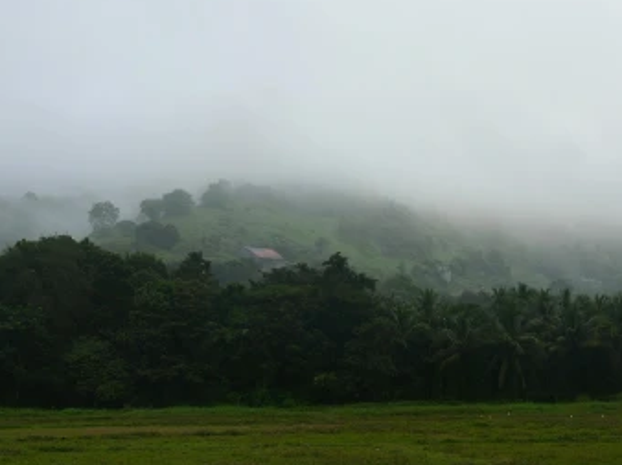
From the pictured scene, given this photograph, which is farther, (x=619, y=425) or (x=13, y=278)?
(x=13, y=278)

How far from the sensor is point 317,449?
3414 cm

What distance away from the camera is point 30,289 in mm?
78327

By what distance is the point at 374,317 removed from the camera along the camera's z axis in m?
79.1

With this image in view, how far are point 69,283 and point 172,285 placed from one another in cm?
903

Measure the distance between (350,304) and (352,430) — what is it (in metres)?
36.1

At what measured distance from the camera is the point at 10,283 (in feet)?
259

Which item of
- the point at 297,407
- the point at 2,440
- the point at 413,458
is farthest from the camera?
the point at 297,407

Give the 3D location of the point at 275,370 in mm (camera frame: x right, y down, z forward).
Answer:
(-2882, 12658, 76384)

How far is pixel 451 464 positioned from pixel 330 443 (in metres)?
9.41

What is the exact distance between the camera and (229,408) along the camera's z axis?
69.2 meters

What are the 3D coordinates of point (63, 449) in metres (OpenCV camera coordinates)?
(-10.07, 9.09, 36.84)

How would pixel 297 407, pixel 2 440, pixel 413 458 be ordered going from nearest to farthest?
1. pixel 413 458
2. pixel 2 440
3. pixel 297 407

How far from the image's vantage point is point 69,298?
3129 inches

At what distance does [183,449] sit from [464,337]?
47.6 meters

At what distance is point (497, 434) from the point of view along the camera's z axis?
1567 inches

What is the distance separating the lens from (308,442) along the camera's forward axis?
37708 mm

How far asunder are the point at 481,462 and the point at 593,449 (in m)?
5.82

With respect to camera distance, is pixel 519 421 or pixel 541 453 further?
pixel 519 421

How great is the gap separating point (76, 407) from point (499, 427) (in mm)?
43014

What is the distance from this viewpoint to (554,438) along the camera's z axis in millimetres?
36774

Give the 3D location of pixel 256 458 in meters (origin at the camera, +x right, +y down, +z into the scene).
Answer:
(-1.81, 8.36, 31.05)

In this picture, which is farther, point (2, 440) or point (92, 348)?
point (92, 348)
